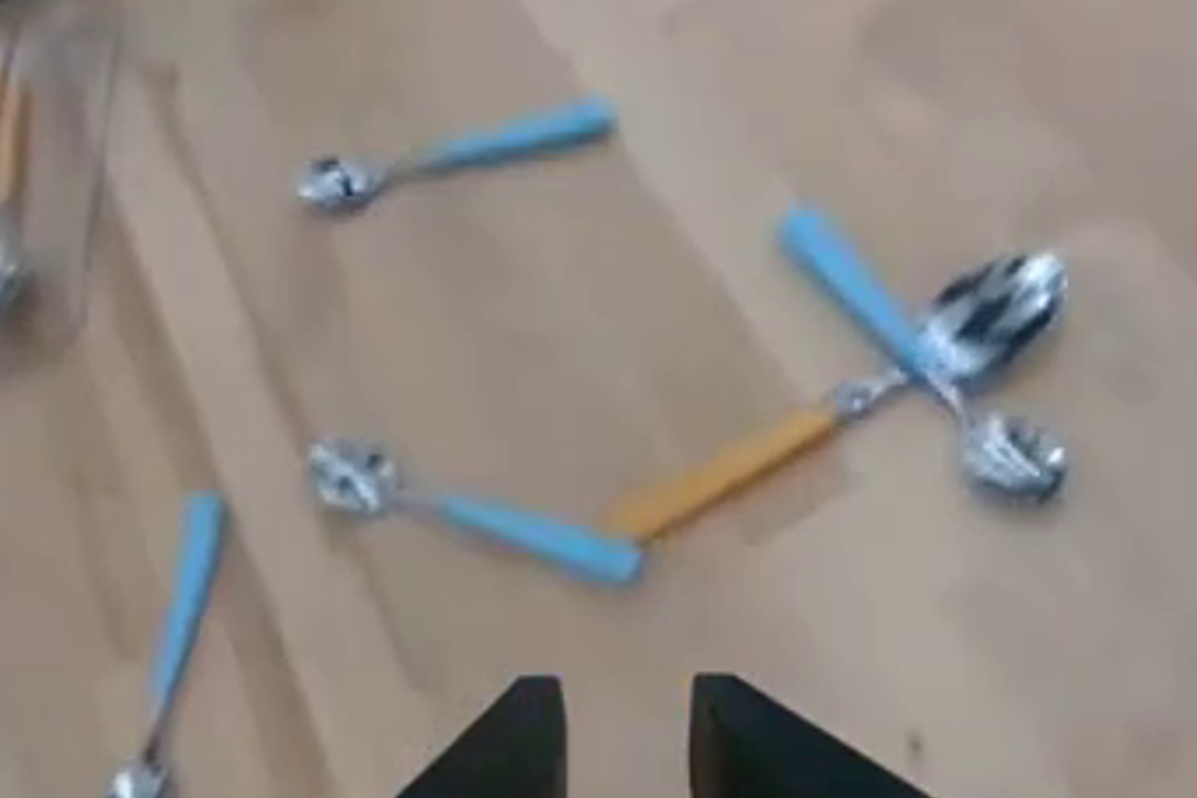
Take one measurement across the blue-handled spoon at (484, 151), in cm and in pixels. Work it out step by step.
True size: about 15.6 cm
Endpoints: (298, 192), (613, 123)
Size in pixels = sqrt((613 - 298)^2 + (192 - 123)^2) = 322 px
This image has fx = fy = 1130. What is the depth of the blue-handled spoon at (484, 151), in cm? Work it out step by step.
Depth = focal length * true size / size in pixels = 1130 * 15.6 / 322 = 54.7 cm
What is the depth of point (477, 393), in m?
0.494
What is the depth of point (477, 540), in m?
0.469
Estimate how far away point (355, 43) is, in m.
0.592
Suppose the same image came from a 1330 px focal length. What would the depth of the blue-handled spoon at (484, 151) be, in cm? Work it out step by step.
Depth = focal length * true size / size in pixels = 1330 * 15.6 / 322 = 64.4 cm
